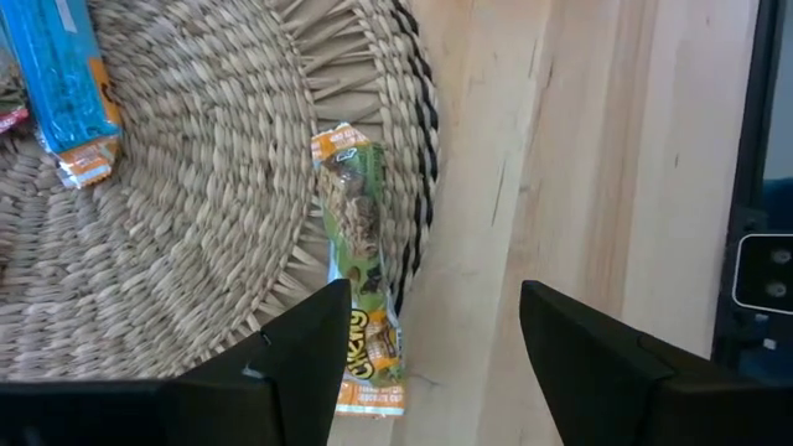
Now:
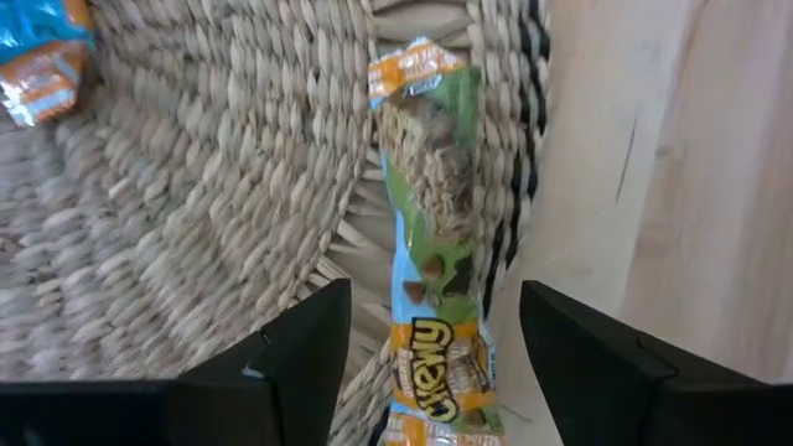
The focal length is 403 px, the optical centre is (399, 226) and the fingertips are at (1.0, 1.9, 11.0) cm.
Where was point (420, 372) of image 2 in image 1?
[348, 345]
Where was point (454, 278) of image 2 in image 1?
[367, 282]
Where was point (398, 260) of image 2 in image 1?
[331, 272]
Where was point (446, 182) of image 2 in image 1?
[359, 219]
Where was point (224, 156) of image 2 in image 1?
[211, 204]
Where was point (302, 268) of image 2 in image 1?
[268, 280]
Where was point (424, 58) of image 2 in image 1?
[346, 136]
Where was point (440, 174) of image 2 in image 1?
[355, 214]
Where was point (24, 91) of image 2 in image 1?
[75, 166]
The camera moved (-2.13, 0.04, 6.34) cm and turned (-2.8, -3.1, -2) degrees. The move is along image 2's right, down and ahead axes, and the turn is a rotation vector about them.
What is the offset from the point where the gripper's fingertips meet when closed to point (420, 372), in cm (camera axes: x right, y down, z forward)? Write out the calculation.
Same point in image 1: (348, 345)
Lens distortion: small
With the camera's turn undone = (348, 345) rotated by (2.8, 3.1, 2) degrees = (367, 322)
Disparity in x = 367 - 420 = -53 px
Pixels from centre = 367 - 399 = -32 px
Depth = (focal length * move right - pixels from centre * move ahead) / disparity = (403 * (-2.13) - (-32) * 6.34) / (-53) = (-858.39 - (-202.88)) / (-53) = -655.51 / (-53) = 12.4 cm
Right of the camera = (x - centre x) * depth / focal length = (420 - 399) * 12.4 / 403 = 0.6 cm
Down from the camera = (y - centre y) * depth / focal length = (372 - 226) * 12.4 / 403 = 4.5 cm
Offset = (right, down, depth) - fingertips = (0.6, 4.5, 12.4) - (1.0, 1.9, 11.0) = (-0.4, 2.6, 1.4) cm
If I closed now, would that point be between the fingertips? no
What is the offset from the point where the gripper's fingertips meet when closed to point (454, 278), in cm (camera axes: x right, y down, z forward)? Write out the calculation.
Same point in image 1: (367, 282)
Lens distortion: small
With the camera's turn undone = (367, 282) rotated by (2.8, 3.1, 2) degrees = (387, 261)
Disparity in x = 387 - 454 = -67 px
Pixels from centre = 387 - 399 = -12 px
Depth = (focal length * move right - pixels from centre * move ahead) / disparity = (403 * (-2.13) - (-12) * 6.34) / (-67) = (-858.39 - (-76.08)) / (-67) = -782.31 / (-67) = 11.7 cm
Right of the camera = (x - centre x) * depth / focal length = (454 - 399) * 11.7 / 403 = 1.6 cm
Down from the camera = (y - centre y) * depth / focal length = (278 - 226) * 11.7 / 403 = 1.5 cm
Offset = (right, down, depth) - fingertips = (1.6, 1.5, 11.7) - (1.0, 1.9, 11.0) = (0.6, -0.4, 0.7) cm
If I closed now, would that point be between the fingertips? maybe
